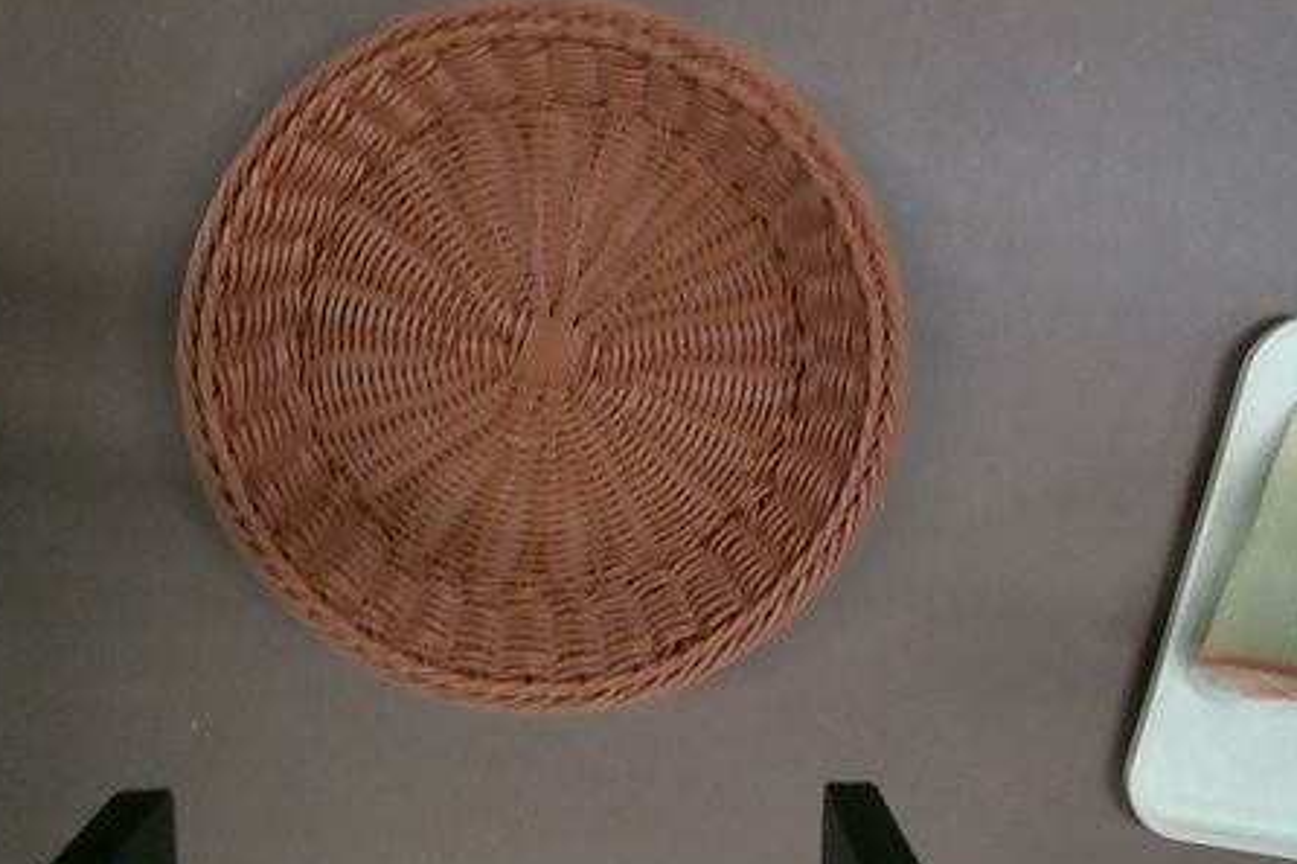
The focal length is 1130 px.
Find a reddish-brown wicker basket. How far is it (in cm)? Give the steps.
Location: (542, 356)
Edges: (245, 153), (843, 551)
Size in the image = sqrt((843 - 245)**2 + (551 - 153)**2) = 718 px
Physical size ~ 29.1 cm
Depth = focal length * physical size / size in the image = 1130 * 29.1 / 718 = 45.8 cm
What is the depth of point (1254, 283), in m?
0.53
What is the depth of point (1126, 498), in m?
0.54
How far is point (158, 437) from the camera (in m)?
0.50
